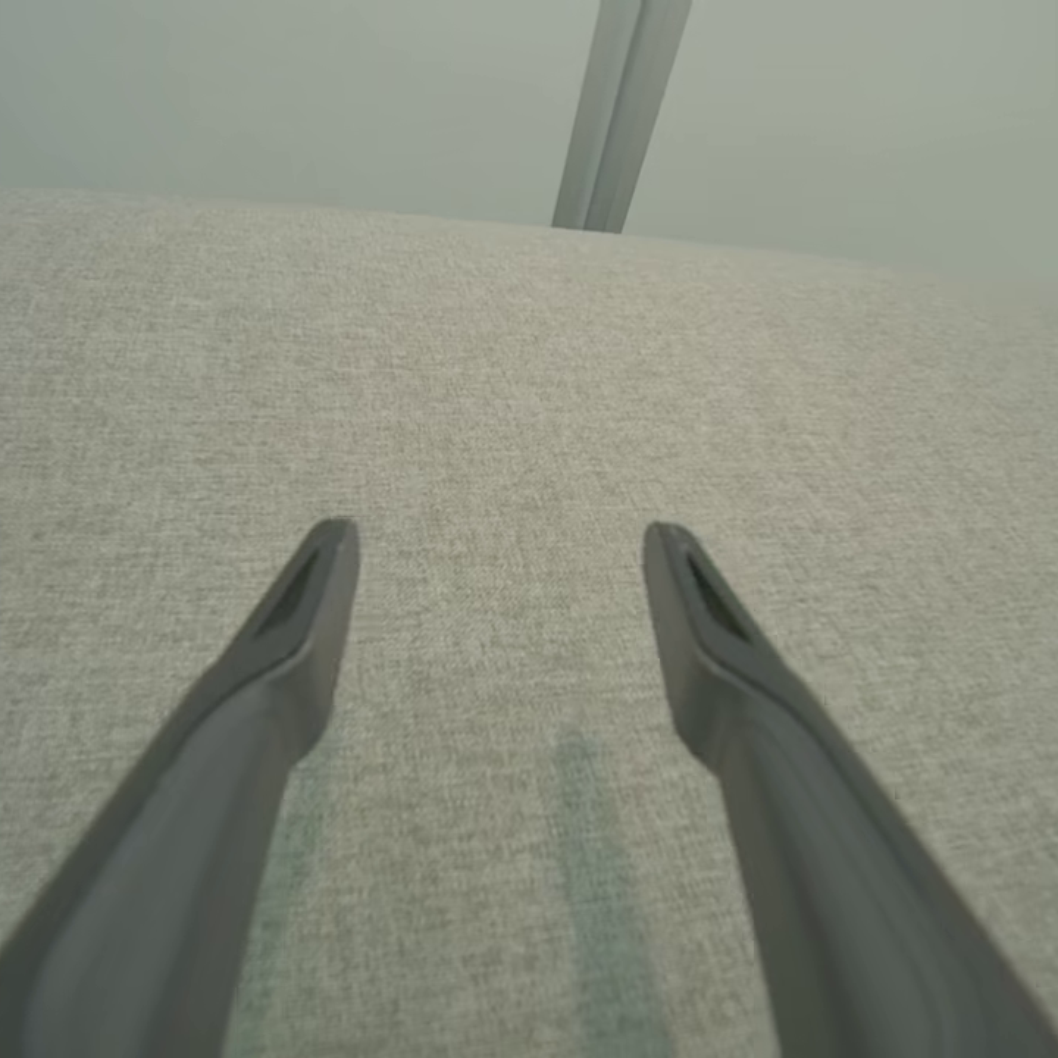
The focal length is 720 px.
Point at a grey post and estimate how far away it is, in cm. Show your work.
Location: (619, 118)
Endpoints: (578, 103), (656, 121)
Size in the image = √((656 − 578)² + (121 − 103)²) = 80 px
True size ≈ 6.9 cm
Depth = focal length × true size / size in the image = 720 × 6.9 / 80 = 62.1 cm
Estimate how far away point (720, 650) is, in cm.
7.8
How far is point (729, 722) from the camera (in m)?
0.076
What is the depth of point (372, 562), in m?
0.153
